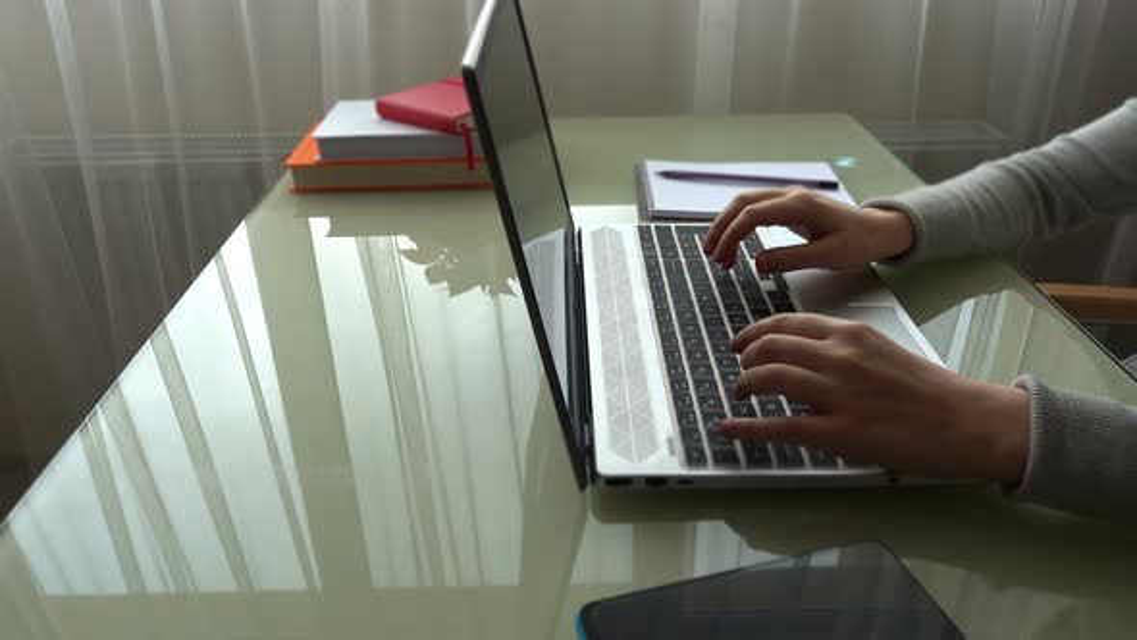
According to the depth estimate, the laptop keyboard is 147 centimeters from the camera.
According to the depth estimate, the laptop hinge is 147 centimeters from the camera.
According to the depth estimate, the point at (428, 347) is 157 centimeters from the camera.
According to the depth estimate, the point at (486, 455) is 136 centimeters from the camera.
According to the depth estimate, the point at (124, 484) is 131 centimeters from the camera.
